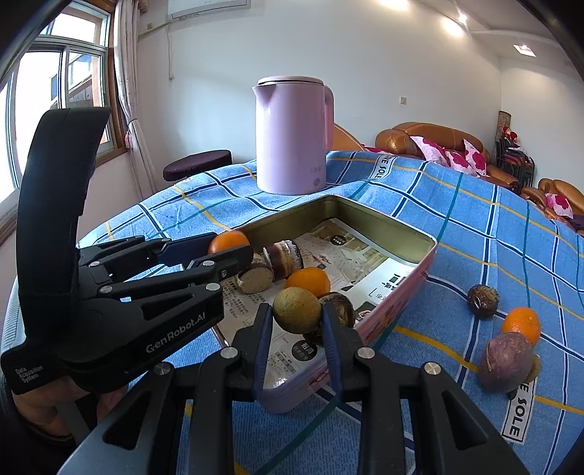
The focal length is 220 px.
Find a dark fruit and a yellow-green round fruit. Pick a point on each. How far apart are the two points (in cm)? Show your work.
Dark fruit: pixel (483, 297), depth ≈ 15.1 cm
Yellow-green round fruit: pixel (296, 309), depth ≈ 11.1 cm
Difference in the image plane ≈ 17.6 cm
Depth difference = 15.1 - 11.1 = 4.0 cm
Straight-line distance = √(difference in the image plane² + depth difference²) = √(17.6² + 4.0²) = 18.0 cm
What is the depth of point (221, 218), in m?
0.328
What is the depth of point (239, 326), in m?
0.174
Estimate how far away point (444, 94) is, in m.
1.917
